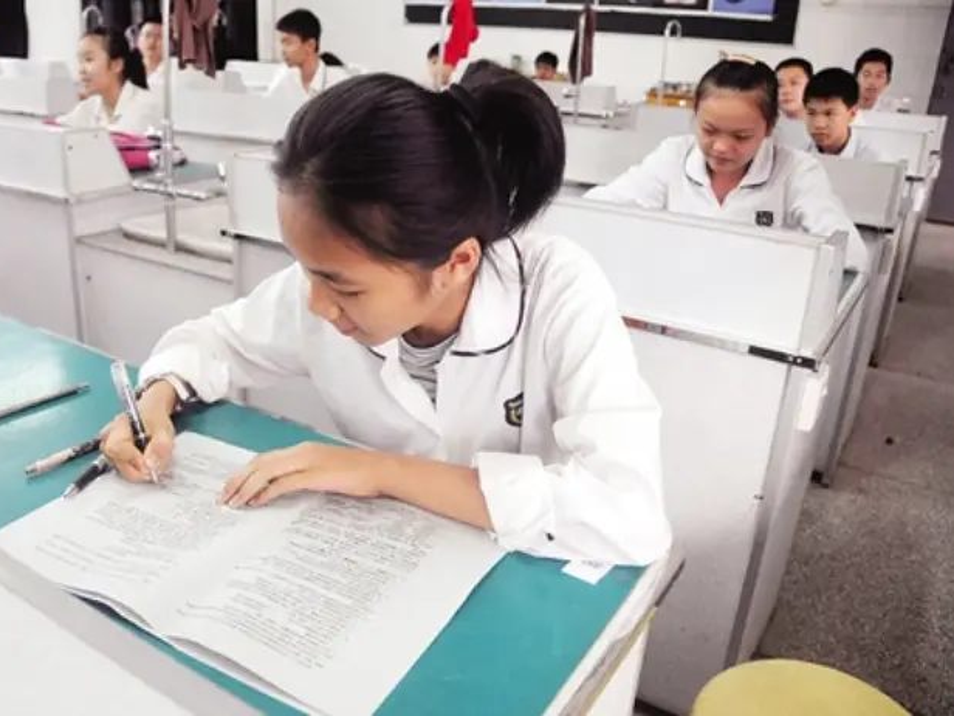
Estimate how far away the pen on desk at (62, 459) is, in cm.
105.3
